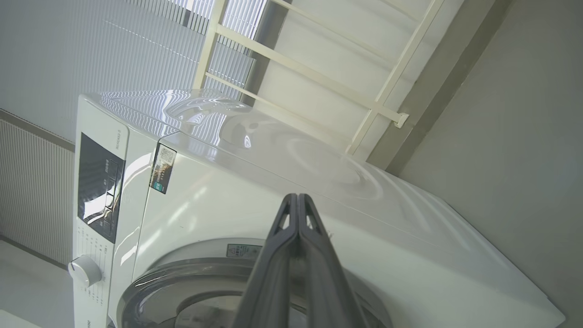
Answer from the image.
how far the spot at pixel <138, 145> from the spot at pixel <450, 35>
[inches] 48.0
From this vantage point, how far off is the spot at pixel <204, 221>? [inches] 11.9
Which is closer to the camera if you compare the spot at pixel <537, 156> and the spot at pixel <138, 145>? spot at pixel <138, 145>
How far back is the spot at pixel <450, 35> relative to the spot at pixel <519, 315>, as seen by the camera? [inches] 25.2
How far apart, point to point, are the spot at pixel <519, 315> and the spot at pixel <537, 156>? [inches] 15.8
Which is closer: the spot at pixel <381, 276>, the spot at pixel <81, 294>? spot at pixel <381, 276>
